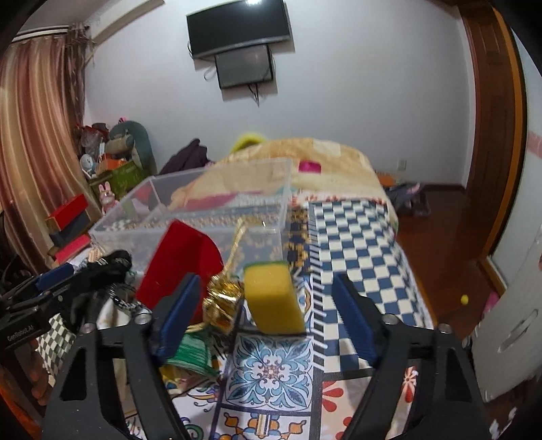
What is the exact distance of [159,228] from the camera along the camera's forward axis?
18.2 centimetres

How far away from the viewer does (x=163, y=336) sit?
2.49 inches

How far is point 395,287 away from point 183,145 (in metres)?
1.802

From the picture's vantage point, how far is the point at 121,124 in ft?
4.652

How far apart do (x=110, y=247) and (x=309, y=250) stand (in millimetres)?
250

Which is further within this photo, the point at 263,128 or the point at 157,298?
the point at 263,128

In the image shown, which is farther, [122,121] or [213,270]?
[122,121]

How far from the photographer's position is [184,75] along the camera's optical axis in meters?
1.256

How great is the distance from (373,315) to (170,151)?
190.9cm

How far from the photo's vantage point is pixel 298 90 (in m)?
1.281

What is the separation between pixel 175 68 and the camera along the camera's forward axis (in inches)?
48.02

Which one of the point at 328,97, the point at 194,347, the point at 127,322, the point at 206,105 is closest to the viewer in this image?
the point at 194,347

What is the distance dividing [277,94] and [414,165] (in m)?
1.315

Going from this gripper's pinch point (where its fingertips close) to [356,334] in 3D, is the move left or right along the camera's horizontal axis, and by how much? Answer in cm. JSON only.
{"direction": "right", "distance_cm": 3.8}

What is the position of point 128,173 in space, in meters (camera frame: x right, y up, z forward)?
(-1.111, 0.419, 1.413)

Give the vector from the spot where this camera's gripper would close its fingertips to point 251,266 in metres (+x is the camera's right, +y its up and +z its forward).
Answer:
(-0.010, 0.007, 0.017)

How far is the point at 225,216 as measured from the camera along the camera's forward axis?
322 millimetres

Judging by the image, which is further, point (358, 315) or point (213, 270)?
point (213, 270)

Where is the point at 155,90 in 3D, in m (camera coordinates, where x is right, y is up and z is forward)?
(-0.912, 1.130, 1.321)

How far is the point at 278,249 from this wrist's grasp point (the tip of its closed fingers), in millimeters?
47

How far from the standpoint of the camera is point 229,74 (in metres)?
1.192

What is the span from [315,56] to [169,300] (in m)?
1.658

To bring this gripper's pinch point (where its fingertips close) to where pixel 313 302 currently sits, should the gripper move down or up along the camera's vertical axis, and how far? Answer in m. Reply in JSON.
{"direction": "down", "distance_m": 0.035}

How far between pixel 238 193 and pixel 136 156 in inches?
64.57

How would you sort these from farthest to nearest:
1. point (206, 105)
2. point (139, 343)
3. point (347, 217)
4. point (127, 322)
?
point (206, 105) → point (347, 217) → point (127, 322) → point (139, 343)

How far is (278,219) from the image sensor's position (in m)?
0.164

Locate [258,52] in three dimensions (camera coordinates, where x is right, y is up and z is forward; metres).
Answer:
(-0.037, 1.184, 1.084)
